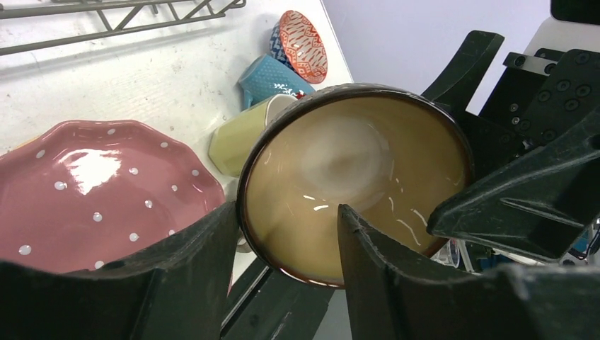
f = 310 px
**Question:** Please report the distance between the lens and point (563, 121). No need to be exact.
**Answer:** about 17 centimeters

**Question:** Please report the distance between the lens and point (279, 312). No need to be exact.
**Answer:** about 42 centimeters

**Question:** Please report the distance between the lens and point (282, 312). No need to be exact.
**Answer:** about 42 centimeters

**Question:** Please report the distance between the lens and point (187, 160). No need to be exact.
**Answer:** about 30 centimeters

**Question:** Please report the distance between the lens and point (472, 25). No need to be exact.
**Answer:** about 61 centimeters

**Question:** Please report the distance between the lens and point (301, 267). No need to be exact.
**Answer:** about 16 centimeters

